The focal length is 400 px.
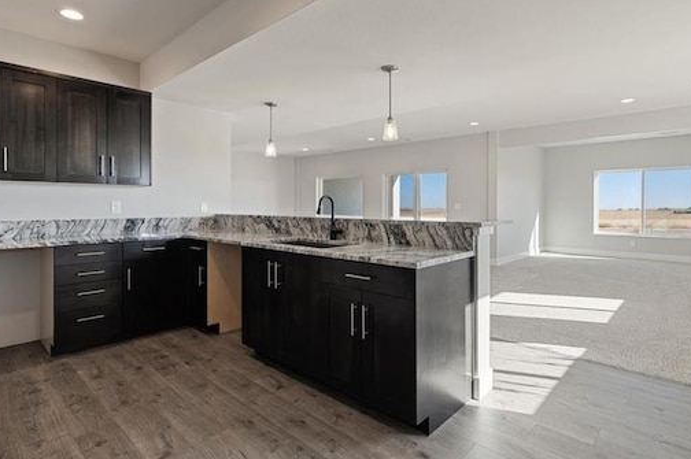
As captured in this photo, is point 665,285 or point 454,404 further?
point 665,285

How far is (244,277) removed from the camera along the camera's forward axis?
3.15 metres

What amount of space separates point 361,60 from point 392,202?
20.4ft

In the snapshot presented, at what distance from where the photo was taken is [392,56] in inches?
121

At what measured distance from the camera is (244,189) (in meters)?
10.1

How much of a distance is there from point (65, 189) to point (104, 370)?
5.81 feet

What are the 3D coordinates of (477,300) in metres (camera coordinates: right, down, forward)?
(0.84, 0.44, 2.48)

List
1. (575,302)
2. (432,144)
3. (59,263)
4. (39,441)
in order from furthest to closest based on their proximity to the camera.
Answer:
(432,144) > (575,302) > (59,263) > (39,441)

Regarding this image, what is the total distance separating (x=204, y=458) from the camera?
1.97m

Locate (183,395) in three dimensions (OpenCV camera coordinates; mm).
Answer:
(-1034, 1055, 2611)

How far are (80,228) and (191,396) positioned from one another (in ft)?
7.30

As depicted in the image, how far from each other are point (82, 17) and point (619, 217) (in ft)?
31.9

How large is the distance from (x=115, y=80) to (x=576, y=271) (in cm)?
721

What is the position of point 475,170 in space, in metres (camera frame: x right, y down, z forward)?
(2.56, -1.17, 7.64)

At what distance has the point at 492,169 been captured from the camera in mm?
7350

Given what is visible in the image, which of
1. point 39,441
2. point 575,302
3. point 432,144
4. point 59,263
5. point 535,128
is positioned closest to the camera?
point 39,441

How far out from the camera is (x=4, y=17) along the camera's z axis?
3079 mm

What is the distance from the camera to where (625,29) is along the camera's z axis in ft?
8.38

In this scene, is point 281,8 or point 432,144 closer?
point 281,8

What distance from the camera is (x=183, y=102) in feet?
14.2

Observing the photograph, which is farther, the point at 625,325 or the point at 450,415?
the point at 625,325

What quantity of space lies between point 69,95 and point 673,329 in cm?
604

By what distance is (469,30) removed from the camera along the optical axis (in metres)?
2.60
